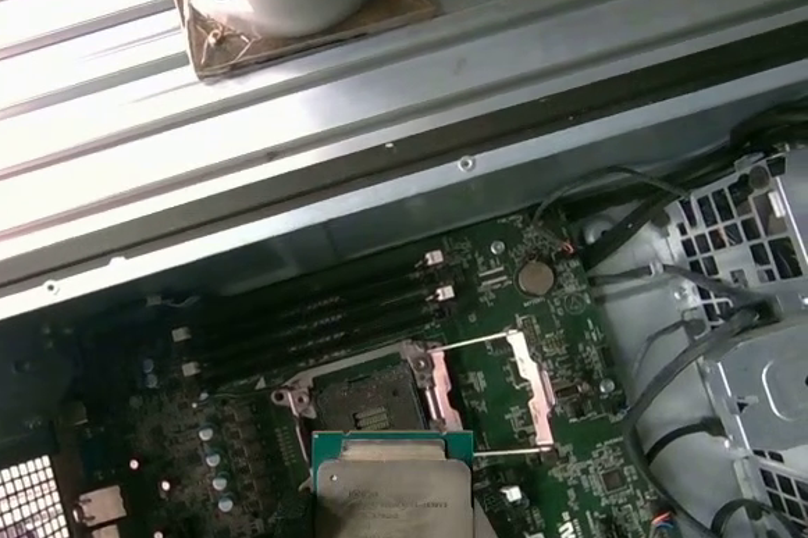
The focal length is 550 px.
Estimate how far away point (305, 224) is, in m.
0.18
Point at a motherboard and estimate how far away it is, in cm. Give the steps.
Pixel: (466, 330)
Edge pixels: (89, 484), (620, 381)
Span in the image = sqrt((620 - 89)^2 + (484 - 381)^2) = 541 px
Actual span: about 30.5 cm
Distance from the camera = focal length * actual span / span in the image = 550 * 30.5 / 541 = 31.0 cm
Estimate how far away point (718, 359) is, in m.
0.24
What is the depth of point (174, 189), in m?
0.36
